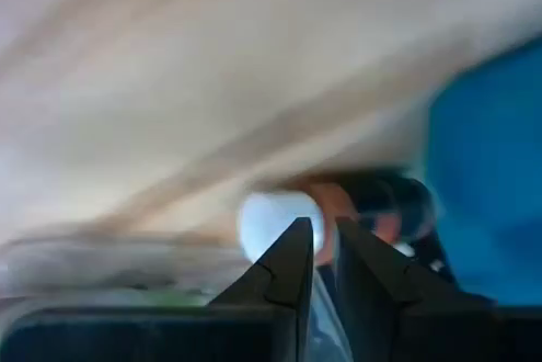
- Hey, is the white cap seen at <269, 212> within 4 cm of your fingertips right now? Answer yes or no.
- Yes.
